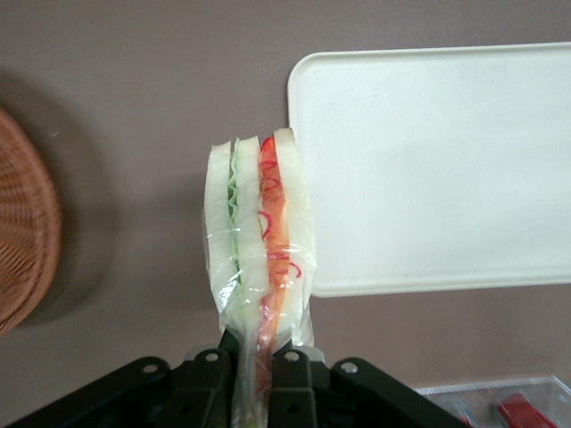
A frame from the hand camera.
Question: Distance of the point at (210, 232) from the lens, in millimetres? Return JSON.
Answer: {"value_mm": 145}

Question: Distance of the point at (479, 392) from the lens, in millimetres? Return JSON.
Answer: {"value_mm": 453}

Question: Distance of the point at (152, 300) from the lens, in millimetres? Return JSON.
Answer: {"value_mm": 413}

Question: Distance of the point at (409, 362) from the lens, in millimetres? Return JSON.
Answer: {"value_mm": 441}

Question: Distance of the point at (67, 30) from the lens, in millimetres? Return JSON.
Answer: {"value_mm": 343}

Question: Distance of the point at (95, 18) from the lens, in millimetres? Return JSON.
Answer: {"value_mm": 341}

